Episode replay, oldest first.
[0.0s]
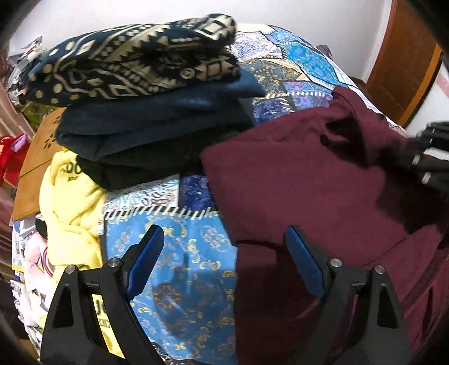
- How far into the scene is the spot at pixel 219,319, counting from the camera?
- Approx. 0.134 m.
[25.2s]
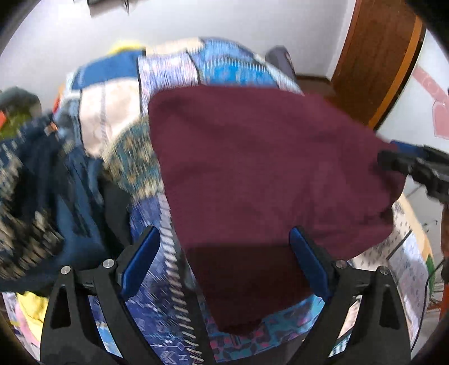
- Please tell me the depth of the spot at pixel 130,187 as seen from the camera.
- Approx. 0.255 m.
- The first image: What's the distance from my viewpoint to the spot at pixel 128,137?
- Approx. 0.147 m.
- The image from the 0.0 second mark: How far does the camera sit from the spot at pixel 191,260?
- Approx. 0.166 m.
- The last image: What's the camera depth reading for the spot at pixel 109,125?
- Approx. 0.352 m.
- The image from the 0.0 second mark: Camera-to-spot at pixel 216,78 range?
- Approx. 0.143 m.
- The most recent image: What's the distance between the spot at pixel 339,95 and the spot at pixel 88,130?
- Approx. 2.144 m.
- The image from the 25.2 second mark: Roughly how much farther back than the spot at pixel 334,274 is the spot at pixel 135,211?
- Approx. 0.163 m.
